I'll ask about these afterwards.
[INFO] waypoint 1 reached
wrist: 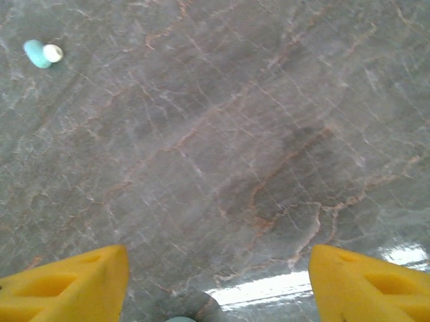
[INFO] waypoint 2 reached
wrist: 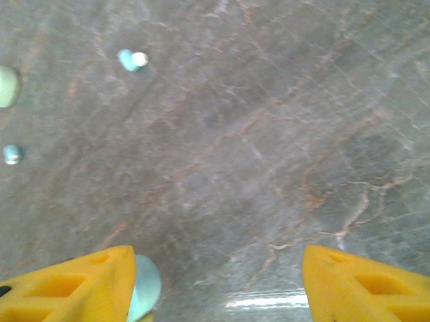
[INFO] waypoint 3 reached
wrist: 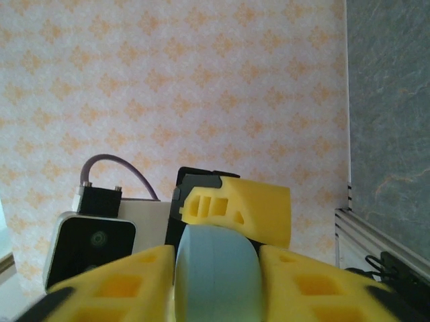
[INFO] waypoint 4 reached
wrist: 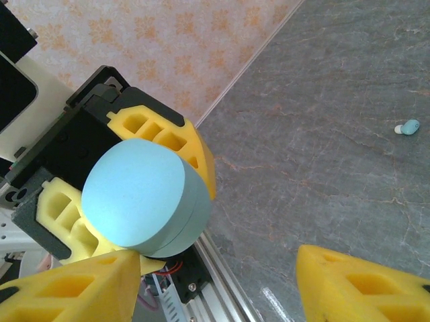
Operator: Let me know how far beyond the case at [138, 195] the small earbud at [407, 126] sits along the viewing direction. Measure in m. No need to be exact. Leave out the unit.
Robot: 0.25
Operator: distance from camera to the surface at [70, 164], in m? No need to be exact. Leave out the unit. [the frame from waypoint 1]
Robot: 0.20
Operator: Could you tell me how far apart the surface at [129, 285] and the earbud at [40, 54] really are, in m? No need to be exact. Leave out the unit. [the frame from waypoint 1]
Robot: 0.18
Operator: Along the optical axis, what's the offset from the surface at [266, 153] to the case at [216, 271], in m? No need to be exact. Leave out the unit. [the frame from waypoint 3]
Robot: -0.64
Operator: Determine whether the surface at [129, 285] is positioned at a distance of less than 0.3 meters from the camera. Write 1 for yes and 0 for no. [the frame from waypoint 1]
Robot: 1
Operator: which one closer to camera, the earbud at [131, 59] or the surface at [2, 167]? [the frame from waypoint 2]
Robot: earbud at [131, 59]
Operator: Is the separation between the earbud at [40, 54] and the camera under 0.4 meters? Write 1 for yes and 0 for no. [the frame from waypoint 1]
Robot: 1
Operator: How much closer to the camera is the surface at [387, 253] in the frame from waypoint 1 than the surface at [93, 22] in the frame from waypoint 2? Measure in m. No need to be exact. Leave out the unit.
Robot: 0.15
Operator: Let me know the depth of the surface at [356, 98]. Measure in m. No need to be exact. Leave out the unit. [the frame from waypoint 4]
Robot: 0.43
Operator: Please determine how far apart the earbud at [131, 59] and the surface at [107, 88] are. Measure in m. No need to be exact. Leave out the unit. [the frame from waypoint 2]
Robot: 0.05
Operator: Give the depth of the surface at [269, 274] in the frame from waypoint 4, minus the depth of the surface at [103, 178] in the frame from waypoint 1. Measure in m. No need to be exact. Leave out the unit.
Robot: 0.20
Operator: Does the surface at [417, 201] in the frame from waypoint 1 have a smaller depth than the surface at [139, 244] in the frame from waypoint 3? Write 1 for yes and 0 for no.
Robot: 1
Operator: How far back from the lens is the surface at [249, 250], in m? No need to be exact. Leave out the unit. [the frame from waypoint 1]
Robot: 0.16
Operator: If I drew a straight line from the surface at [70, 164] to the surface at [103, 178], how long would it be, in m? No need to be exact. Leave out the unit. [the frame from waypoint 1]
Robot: 0.03
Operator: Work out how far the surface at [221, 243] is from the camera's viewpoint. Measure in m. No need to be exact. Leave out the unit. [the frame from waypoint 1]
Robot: 0.16
